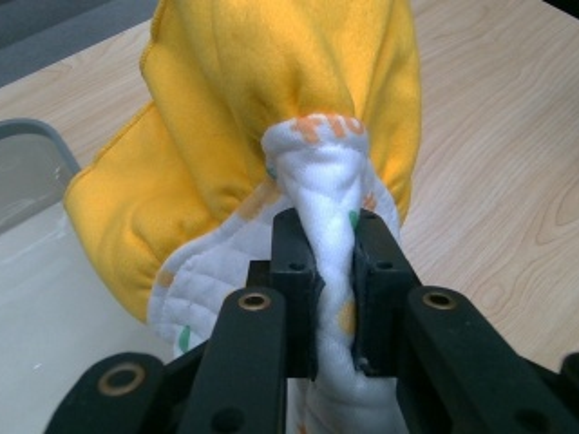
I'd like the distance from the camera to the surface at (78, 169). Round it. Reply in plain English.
Estimated at 10 in.
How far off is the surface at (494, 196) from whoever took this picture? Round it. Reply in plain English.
Approximately 14 in.
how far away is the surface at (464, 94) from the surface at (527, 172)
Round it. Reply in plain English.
It's about 4 in.
